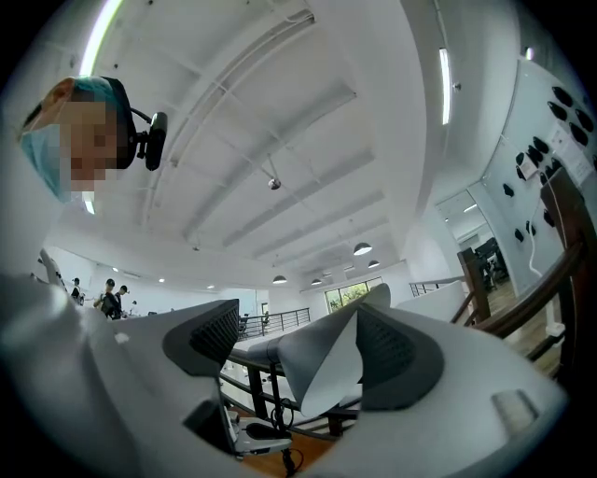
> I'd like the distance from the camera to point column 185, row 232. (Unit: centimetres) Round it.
401
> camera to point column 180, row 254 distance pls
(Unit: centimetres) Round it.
410
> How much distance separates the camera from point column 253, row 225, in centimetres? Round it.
417
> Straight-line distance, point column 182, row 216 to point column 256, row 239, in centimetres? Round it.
251
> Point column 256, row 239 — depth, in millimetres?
4928
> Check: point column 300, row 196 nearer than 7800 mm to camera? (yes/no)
yes
